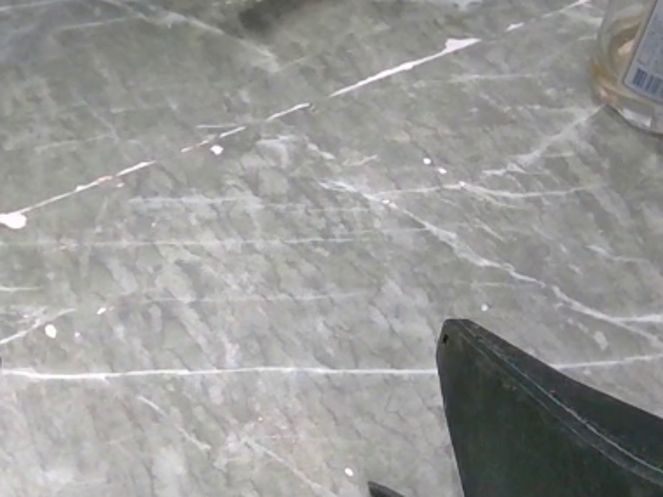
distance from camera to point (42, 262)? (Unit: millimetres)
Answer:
The z-distance from the camera to point (42, 262) is 412 millimetres.
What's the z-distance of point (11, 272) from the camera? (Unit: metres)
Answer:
From the lens, point (11, 272) is about 0.410 metres away.
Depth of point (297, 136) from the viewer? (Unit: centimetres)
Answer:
The z-distance from the camera to point (297, 136) is 44.9 centimetres.
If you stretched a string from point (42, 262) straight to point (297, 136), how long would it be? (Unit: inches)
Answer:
Straight-line distance, point (42, 262) to point (297, 136): 6.5 inches.
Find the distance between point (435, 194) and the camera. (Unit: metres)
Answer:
From the viewpoint of this photo, point (435, 194) is 0.424 metres away.
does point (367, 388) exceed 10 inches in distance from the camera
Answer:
Yes.
